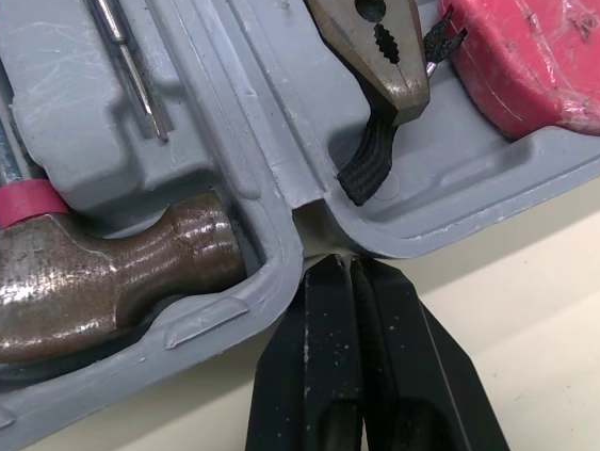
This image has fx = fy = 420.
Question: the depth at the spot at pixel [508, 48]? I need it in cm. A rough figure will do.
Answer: Maybe 10 centimeters.

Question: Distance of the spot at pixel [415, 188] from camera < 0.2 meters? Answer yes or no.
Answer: yes

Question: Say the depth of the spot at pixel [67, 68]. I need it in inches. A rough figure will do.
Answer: 4 inches or so.

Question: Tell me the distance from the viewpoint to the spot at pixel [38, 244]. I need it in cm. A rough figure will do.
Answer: 8 centimeters.

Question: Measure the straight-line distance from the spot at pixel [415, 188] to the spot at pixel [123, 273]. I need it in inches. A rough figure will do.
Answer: It comes to 3 inches.

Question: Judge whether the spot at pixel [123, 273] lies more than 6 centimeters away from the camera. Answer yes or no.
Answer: yes

